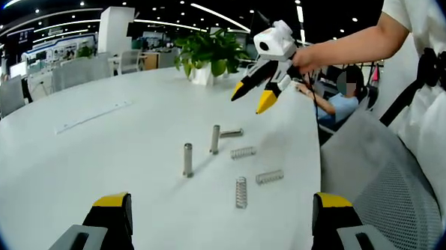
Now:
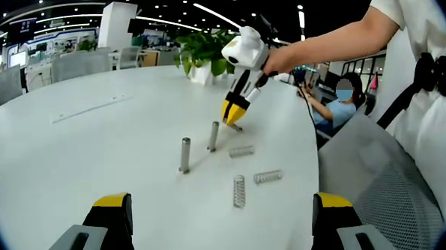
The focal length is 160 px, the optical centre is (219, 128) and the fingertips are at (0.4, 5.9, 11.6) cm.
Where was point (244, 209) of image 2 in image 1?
[246, 210]
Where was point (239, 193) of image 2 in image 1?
[241, 194]
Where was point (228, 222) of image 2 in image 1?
[231, 223]
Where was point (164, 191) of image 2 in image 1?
[167, 195]
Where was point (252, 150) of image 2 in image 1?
[253, 151]
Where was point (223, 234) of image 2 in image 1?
[225, 235]
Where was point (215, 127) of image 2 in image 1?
[216, 130]
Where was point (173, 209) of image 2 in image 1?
[176, 212]
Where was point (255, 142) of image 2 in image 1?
[257, 143]
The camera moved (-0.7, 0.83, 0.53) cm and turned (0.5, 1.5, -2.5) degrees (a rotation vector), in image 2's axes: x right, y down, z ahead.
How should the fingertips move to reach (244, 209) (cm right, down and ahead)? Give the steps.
Match in image 1: (246, 210)
Lens distortion: too large to triangulate
Depth: about 19.2 cm
Right of the camera: about 3.3 cm
Down from the camera: about 10.9 cm
Offset = (right, down, depth) - fingertips = (3.3, 10.9, 19.2) - (0.4, 5.9, 11.6) = (2.9, 5.0, 7.6) cm
Between the fingers? no
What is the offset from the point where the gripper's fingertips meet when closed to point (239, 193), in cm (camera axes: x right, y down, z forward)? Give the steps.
Match in image 1: (241, 194)
Lens distortion: small
With the camera's turn undone = (241, 194) rotated by (-0.5, -1.5, 2.5) degrees = (234, 196)
Shift in x = 234 - 239 = -5 px, too small to triangulate
Depth: about 21.6 cm
Right of the camera: about 2.9 cm
Down from the camera: about 9.5 cm
Offset = (right, down, depth) - fingertips = (2.9, 9.5, 21.6) - (0.4, 5.9, 11.6) = (2.5, 3.6, 10.0) cm
Between the fingers? no
